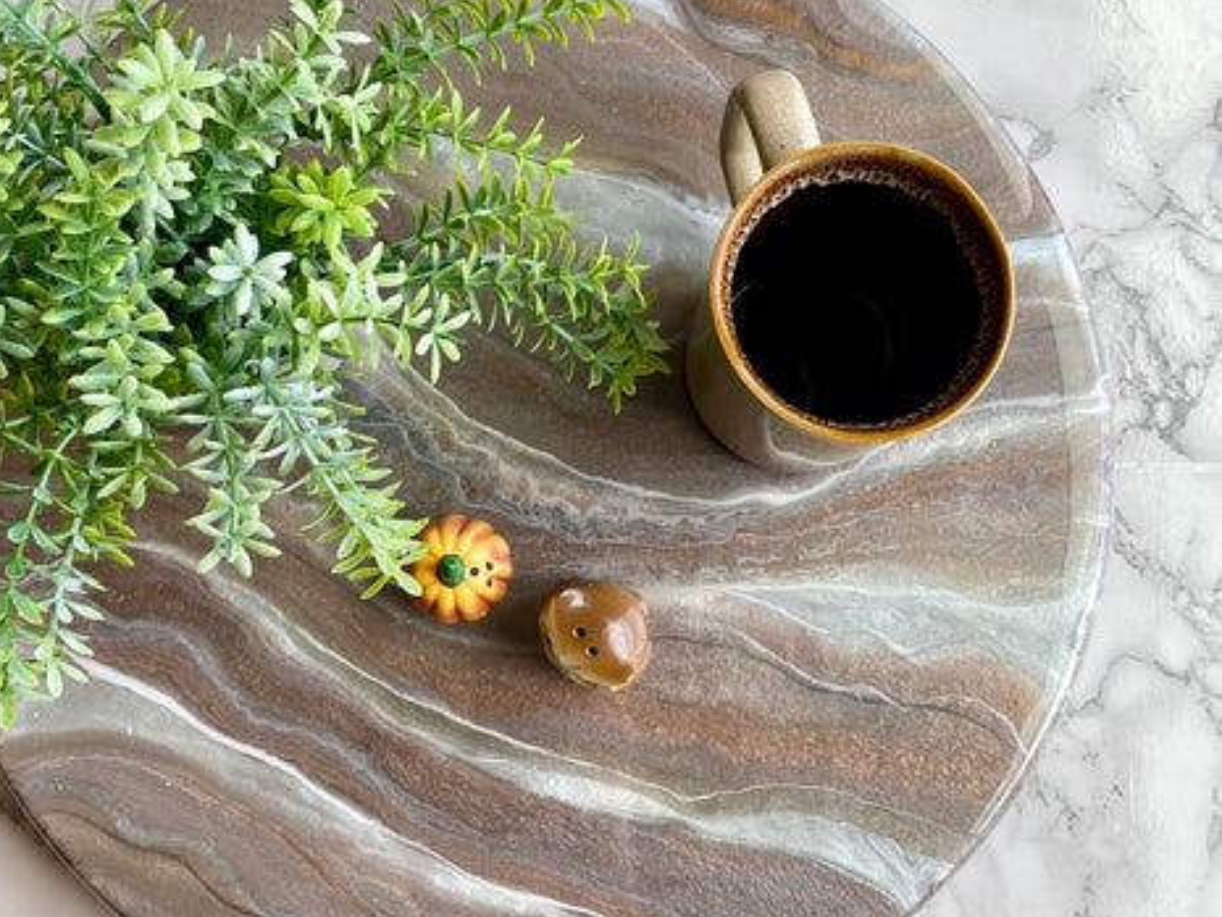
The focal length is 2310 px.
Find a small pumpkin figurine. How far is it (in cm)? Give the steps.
Pixel: (461, 568)
Opposite edges: (450, 624), (469, 518)
Apparent size = √((469 - 450)² + (624 - 518)²) = 108 px
True size ≈ 3.4 cm
Distance from the camera = focal length × true size / apparent size = 2310 × 3.4 / 108 = 72.7 cm
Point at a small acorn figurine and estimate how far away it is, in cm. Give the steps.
Pixel: (597, 634)
Opposite edges: (542, 603), (647, 663)
Apparent size = √((647 - 542)² + (663 - 603)²) = 121 px
True size ≈ 3.8 cm
Distance from the camera = focal length × true size / apparent size = 2310 × 3.8 / 121 = 72.5 cm
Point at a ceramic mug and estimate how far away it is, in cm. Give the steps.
Pixel: (839, 287)
Opposite edges: (792, 77), (855, 450)
Apparent size = √((855 - 792)² + (450 - 77)²) = 378 px
True size ≈ 11.4 cm
Distance from the camera = focal length × true size / apparent size = 2310 × 11.4 / 378 = 69.7 cm
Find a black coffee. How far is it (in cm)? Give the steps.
Pixel: (858, 300)
Opposite edges: (760, 216), (955, 387)
Apparent size = √((955 - 760)² + (387 - 216)²) = 259 px
True size ≈ 8.0 cm
Distance from the camera = focal length × true size / apparent size = 2310 × 8.0 / 259 = 71.4 cm
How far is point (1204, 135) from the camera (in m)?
0.884
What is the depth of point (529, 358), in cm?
75.0
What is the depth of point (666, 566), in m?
0.745
